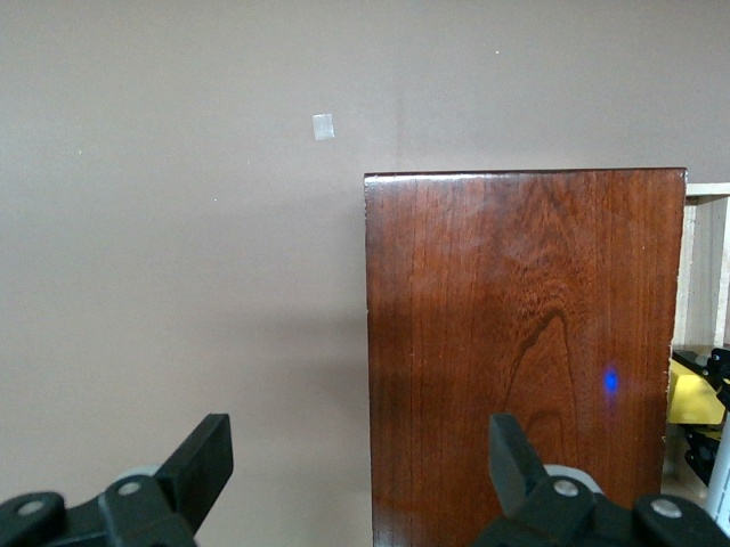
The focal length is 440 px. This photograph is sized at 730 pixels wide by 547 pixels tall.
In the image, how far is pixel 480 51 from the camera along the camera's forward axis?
1.739 ft

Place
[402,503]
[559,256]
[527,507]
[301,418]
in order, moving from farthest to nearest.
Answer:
[301,418]
[402,503]
[559,256]
[527,507]

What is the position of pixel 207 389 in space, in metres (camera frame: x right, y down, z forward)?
(-0.222, 0.152, 0.604)

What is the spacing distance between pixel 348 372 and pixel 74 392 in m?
0.385

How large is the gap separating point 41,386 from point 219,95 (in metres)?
0.471

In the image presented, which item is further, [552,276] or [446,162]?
[446,162]

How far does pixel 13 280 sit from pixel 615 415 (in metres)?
0.733

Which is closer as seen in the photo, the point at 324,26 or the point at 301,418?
the point at 324,26

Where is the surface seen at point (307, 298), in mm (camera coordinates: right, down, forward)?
(-80, 26, 580)

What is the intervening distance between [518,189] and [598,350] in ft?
0.499

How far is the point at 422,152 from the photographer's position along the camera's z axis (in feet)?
1.801

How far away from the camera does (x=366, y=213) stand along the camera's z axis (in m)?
0.358

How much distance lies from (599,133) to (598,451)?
0.374 meters

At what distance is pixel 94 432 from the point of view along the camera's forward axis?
620 millimetres

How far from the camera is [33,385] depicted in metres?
0.612

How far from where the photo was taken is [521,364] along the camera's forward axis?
374mm

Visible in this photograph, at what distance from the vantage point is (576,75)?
0.531 m

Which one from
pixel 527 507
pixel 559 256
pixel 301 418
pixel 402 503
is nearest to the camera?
pixel 527 507

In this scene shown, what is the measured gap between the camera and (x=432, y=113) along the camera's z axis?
21.33 inches

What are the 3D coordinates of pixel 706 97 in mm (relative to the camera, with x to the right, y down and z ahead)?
(408, -219, 530)

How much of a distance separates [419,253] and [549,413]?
0.590 ft

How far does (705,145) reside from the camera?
537 mm

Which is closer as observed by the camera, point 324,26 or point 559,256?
point 559,256
